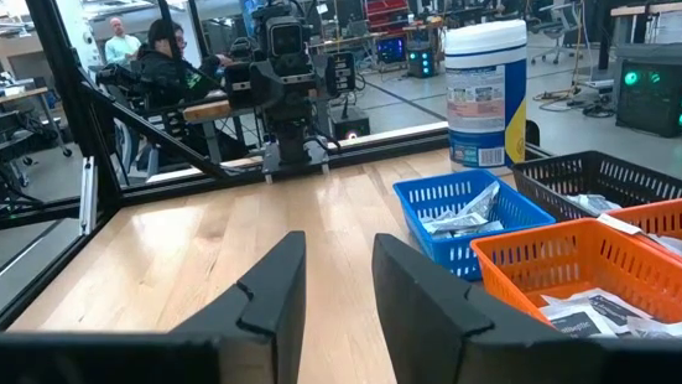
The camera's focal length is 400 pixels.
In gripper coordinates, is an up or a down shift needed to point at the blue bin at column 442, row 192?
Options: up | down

down

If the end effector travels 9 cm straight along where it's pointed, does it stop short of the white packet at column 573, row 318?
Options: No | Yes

Yes

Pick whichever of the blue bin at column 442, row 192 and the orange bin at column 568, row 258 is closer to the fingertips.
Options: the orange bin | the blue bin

the orange bin

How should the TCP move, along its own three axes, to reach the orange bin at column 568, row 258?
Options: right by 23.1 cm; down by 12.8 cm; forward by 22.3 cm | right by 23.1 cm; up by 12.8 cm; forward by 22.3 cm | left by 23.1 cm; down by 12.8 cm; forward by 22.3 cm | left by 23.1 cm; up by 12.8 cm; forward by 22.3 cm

right by 23.1 cm; down by 12.8 cm; forward by 22.3 cm

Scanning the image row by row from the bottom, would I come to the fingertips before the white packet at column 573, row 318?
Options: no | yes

no

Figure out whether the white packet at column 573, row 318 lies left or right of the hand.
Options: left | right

right

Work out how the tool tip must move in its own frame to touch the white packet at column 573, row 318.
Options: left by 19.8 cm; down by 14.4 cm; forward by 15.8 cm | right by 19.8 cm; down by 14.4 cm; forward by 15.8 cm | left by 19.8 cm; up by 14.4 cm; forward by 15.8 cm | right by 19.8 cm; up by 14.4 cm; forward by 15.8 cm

right by 19.8 cm; down by 14.4 cm; forward by 15.8 cm

